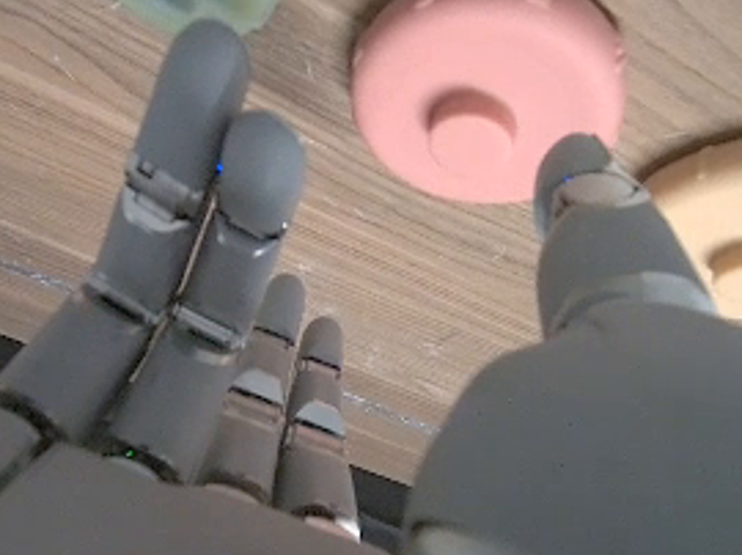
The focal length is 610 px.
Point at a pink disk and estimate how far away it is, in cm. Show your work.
Pixel: (487, 61)
Endpoints: (353, 85), (622, 85)
Apparent span = 622 − 353 = 269 px
True span ≈ 7.6 cm
Distance = focal length × true span / apparent span = 610 × 7.6 / 269 = 17.2 cm
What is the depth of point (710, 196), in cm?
19.5
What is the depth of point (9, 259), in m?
0.487
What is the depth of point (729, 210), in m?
0.196
